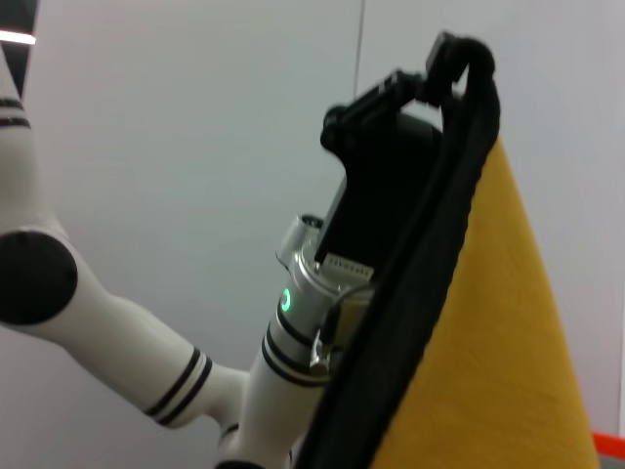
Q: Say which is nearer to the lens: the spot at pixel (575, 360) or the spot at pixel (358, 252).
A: spot at pixel (358, 252)
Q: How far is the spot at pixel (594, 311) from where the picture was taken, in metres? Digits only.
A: 0.818
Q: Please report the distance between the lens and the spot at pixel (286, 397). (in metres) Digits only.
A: 0.453
